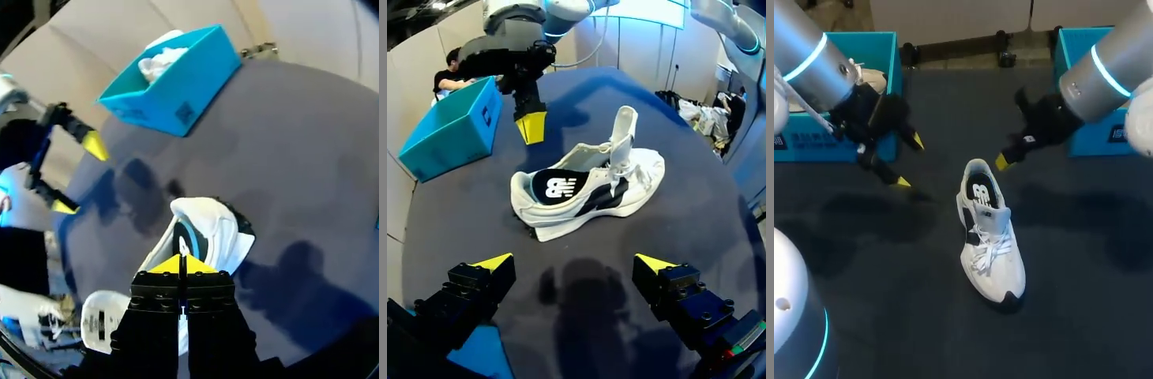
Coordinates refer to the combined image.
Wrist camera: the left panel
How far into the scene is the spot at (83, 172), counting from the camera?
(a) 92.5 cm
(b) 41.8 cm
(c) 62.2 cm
(c) 62.2 cm

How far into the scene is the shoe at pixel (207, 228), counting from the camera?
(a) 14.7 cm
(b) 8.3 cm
(a) 14.7 cm

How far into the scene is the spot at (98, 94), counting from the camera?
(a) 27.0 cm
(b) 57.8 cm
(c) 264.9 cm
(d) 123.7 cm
(d) 123.7 cm

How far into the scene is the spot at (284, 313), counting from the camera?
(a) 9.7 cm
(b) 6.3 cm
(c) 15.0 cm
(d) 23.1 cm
(c) 15.0 cm

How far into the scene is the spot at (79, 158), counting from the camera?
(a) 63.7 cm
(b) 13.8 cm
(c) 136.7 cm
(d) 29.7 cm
(c) 136.7 cm

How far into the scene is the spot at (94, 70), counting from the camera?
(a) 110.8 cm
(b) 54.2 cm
(a) 110.8 cm

